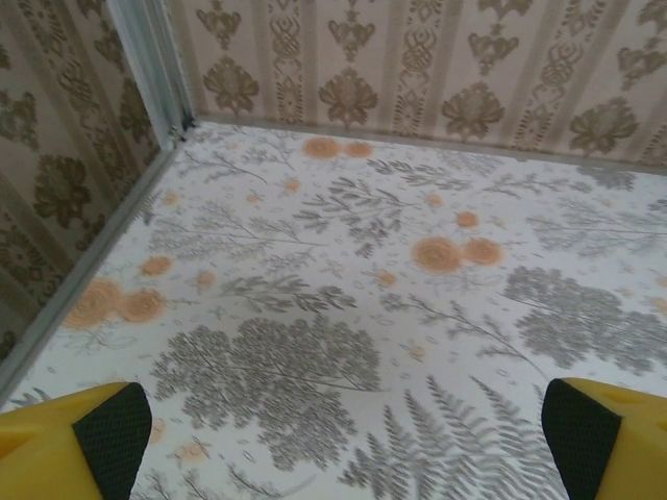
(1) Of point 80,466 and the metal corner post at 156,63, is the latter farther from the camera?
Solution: yes
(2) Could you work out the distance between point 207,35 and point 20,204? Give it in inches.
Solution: About 10.0 inches.
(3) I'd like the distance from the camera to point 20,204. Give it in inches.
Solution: 12.7 inches, roughly.
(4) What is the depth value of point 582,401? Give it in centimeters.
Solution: Estimated at 7.9 centimeters.
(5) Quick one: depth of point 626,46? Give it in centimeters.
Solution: Roughly 37.7 centimeters from the viewpoint.
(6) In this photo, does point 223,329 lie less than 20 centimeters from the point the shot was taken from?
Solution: no
